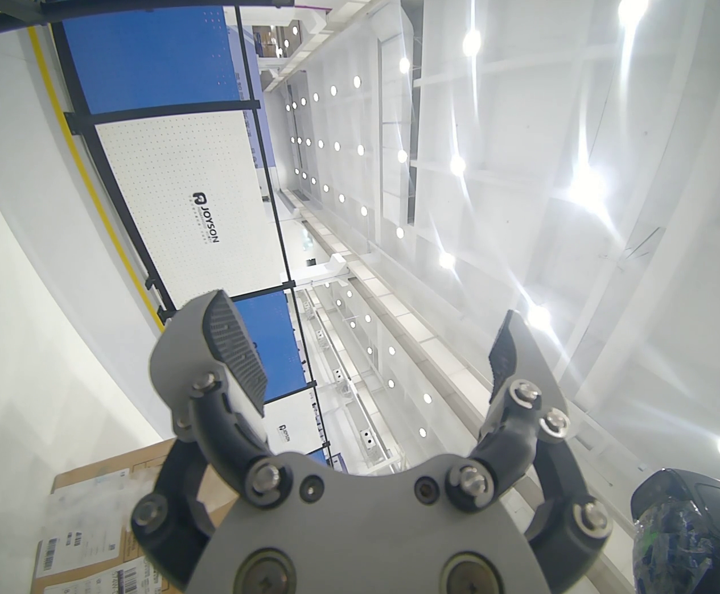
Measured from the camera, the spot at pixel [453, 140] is 4403 mm away.
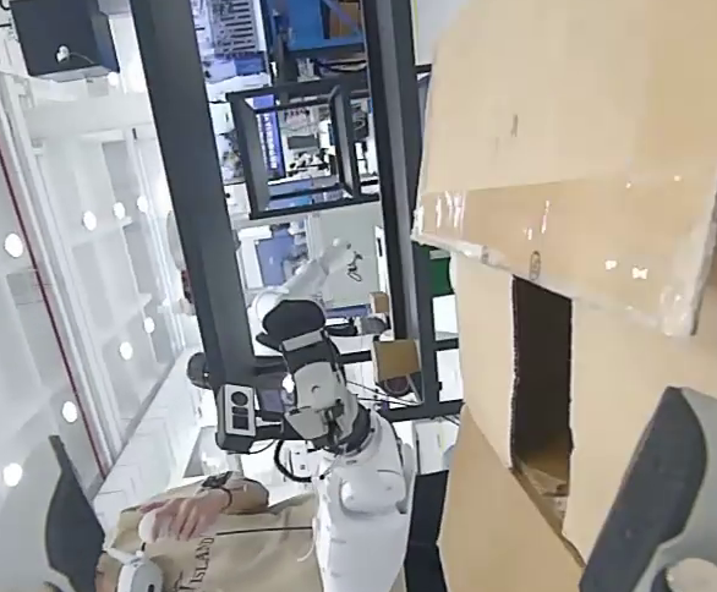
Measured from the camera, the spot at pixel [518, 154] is 212 mm away.
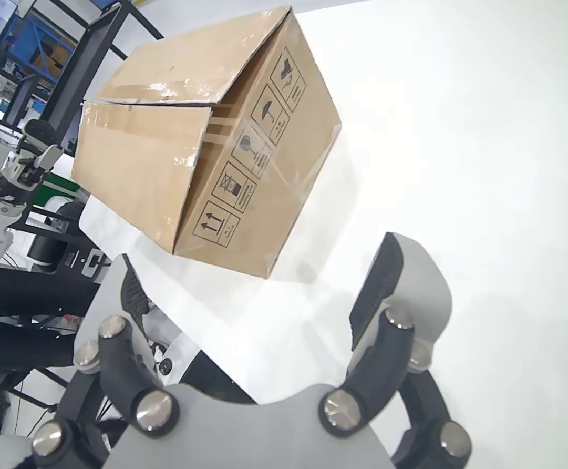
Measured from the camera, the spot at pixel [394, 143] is 311 mm away.
